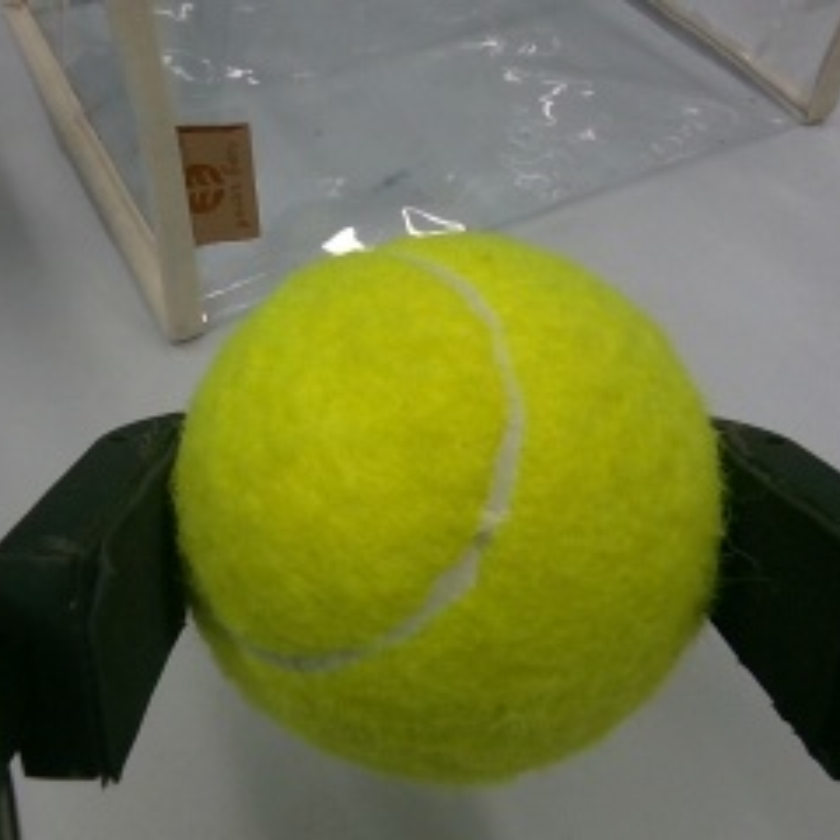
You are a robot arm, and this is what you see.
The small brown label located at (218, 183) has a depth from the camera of 0.19 metres.
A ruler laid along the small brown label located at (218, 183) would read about 0.03 metres.
